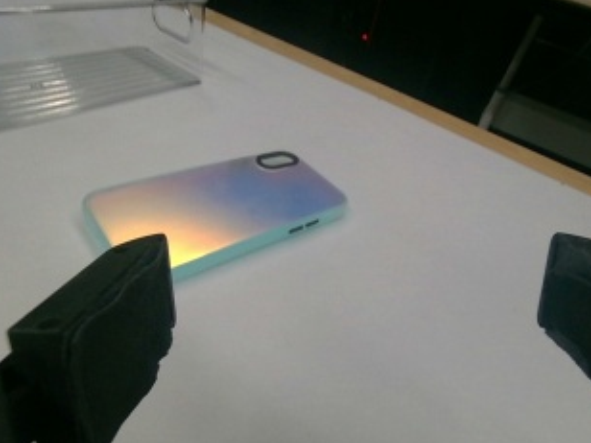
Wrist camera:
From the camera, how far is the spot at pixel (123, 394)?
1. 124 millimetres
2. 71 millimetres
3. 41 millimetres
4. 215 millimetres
2. 71 millimetres
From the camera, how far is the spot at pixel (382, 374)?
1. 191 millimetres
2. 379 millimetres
1. 191 millimetres
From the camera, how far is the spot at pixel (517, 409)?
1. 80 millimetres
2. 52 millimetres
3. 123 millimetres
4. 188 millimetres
4. 188 millimetres
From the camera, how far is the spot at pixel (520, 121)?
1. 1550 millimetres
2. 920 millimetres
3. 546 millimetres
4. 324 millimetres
1. 1550 millimetres
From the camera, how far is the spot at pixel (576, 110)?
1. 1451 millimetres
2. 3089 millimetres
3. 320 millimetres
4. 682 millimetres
1. 1451 millimetres
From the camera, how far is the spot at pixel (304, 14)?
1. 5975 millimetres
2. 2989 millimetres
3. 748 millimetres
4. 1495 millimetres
4. 1495 millimetres
